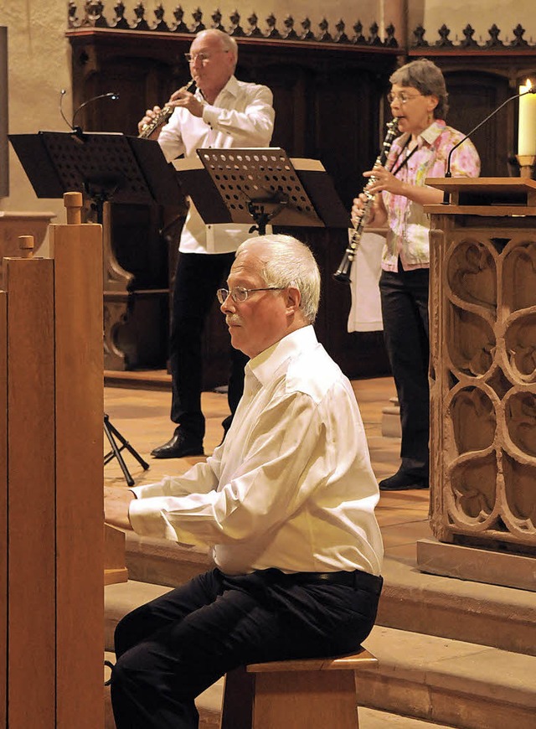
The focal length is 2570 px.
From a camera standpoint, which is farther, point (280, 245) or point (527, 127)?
point (527, 127)

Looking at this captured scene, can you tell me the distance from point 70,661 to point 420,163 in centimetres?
505

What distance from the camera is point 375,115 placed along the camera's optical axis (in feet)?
56.8

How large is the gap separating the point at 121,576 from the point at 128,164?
180 inches

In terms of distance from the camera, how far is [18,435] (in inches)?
193

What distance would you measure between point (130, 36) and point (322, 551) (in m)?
11.0

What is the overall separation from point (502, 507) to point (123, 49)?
9.18 meters

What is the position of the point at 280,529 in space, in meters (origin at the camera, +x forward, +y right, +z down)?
(5.36, 0.03, 0.35)

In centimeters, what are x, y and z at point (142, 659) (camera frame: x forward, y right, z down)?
(531, -26, 61)

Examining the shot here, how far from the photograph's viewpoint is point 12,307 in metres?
4.84

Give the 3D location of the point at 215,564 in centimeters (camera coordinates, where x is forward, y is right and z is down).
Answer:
(577, -12, 45)

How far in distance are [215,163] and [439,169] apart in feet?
2.80

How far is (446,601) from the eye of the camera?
288 inches

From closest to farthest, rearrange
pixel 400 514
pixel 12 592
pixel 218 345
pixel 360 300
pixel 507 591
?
1. pixel 12 592
2. pixel 507 591
3. pixel 400 514
4. pixel 360 300
5. pixel 218 345

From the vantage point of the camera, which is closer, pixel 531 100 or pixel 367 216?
pixel 531 100

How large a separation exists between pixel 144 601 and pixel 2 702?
3.13 metres

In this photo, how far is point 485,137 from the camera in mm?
16830

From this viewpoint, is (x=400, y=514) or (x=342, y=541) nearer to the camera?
(x=342, y=541)

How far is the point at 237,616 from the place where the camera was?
537 cm

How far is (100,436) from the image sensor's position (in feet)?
16.2

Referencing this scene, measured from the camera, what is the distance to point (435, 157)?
971 cm

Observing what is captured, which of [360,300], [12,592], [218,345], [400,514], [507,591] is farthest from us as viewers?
[218,345]

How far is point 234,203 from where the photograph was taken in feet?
33.1
